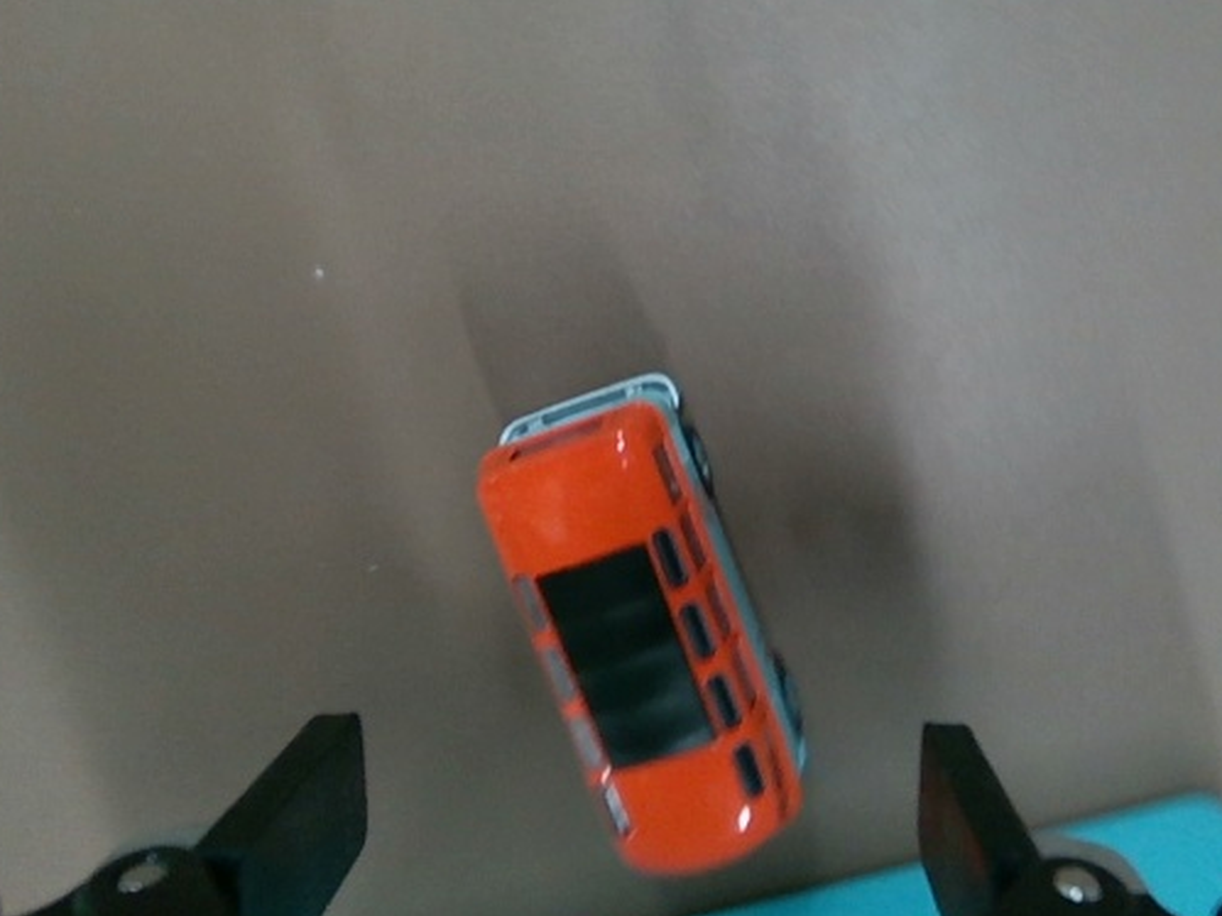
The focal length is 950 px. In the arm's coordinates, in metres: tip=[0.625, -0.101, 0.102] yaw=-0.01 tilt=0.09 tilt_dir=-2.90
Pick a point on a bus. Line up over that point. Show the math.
Bus: at (647, 642)
Where the gripper would land: (682, 638)
Error right in the image: about -0.008 m
Error up in the image: about -0.001 m
Image right, in the arm's axes = (cos(yaw), sin(yaw)) = (cos(-0.01), sin(-0.01)) = (1.000, -0.010)
Image up, in the arm's axes = (-sin(yaw), cos(yaw)) = (0.010, 1.000)
Move = error right * image right + error up * image up = -0.008 * (1.000, -0.010) + (-0.001) * (0.010, 1.000) = (-0.008, -0.001) m
Goal = tip + move = (0.625, -0.101) + (-0.008, -0.001) = (0.617, -0.102) m
Distance to move = sqrt((-0.008)^2 + (-0.001)^2) = 0.008 m
Lined up before moving (within 0.02 m)? 0.008 < 0.02, so yes
